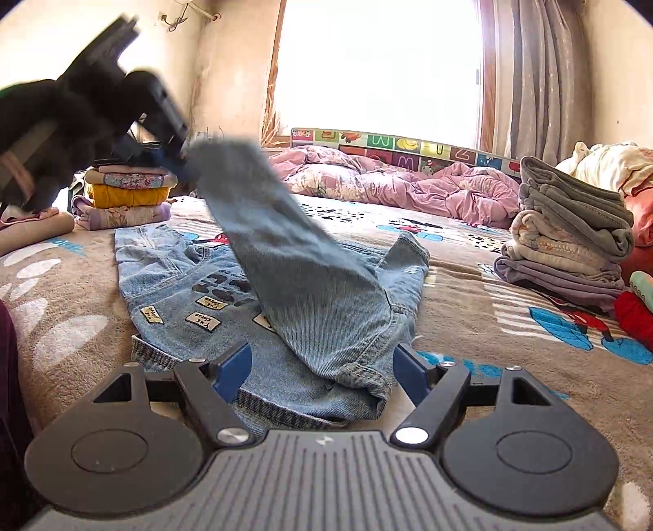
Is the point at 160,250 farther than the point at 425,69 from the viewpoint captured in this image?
No

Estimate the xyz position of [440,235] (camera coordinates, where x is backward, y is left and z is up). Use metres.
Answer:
(-0.817, -0.335, 0.115)

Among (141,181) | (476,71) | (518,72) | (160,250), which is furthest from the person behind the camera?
(476,71)

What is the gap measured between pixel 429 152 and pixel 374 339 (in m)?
1.731

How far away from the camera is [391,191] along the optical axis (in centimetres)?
144.0

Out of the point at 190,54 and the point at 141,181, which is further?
the point at 190,54

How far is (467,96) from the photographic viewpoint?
5.109 ft

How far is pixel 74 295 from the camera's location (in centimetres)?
24.7

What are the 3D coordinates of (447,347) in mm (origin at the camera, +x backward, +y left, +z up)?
(-242, -108, -62)

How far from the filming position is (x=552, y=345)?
245 millimetres

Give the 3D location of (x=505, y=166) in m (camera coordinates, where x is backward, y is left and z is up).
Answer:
(-1.477, -1.080, 0.643)

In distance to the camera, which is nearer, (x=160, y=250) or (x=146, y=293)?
(x=146, y=293)

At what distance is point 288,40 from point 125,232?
2.077 m

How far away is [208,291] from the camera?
28.0 cm

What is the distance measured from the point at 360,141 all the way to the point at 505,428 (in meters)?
1.910

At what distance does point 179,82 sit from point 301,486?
2649mm

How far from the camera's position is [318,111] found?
1866 mm

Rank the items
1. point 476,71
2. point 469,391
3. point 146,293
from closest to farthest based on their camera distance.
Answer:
point 469,391 → point 146,293 → point 476,71

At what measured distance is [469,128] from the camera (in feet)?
5.330

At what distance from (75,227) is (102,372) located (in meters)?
0.541

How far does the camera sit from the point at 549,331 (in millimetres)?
275

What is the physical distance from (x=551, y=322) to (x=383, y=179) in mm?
1331

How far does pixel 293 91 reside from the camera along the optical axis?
1.870 meters
